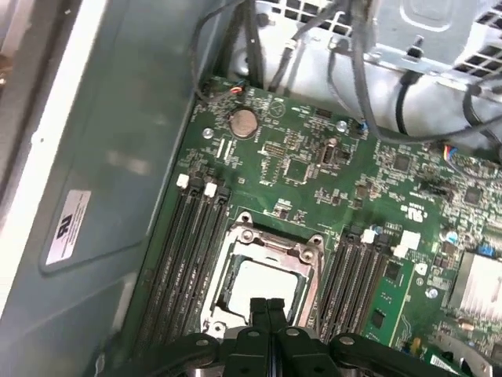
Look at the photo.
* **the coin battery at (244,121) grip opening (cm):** 2.1
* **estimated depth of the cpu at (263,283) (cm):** 22.2
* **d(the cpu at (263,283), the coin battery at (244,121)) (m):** 0.119
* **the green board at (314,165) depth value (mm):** 234
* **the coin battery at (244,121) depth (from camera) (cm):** 23.0
